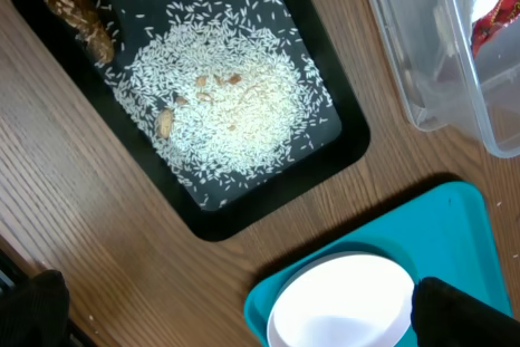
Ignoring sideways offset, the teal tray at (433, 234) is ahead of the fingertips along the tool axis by 28.1cm.
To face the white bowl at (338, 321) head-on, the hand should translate 12.0cm right and 30.9cm down.
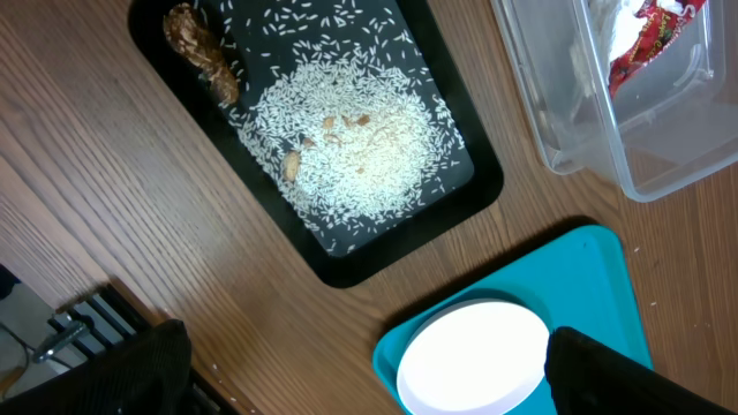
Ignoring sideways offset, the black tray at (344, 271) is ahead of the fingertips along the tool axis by 23.5cm.
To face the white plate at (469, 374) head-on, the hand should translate 12.1cm right and 31.1cm down.
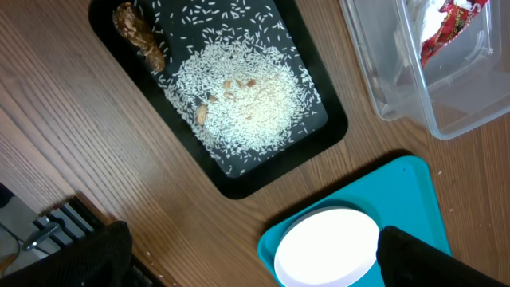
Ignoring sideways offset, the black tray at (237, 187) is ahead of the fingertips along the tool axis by 22.9cm.
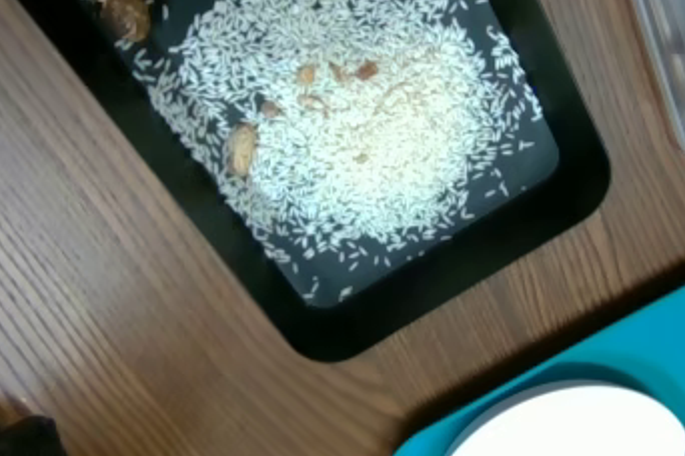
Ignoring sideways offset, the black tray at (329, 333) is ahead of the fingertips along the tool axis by 23.0cm.
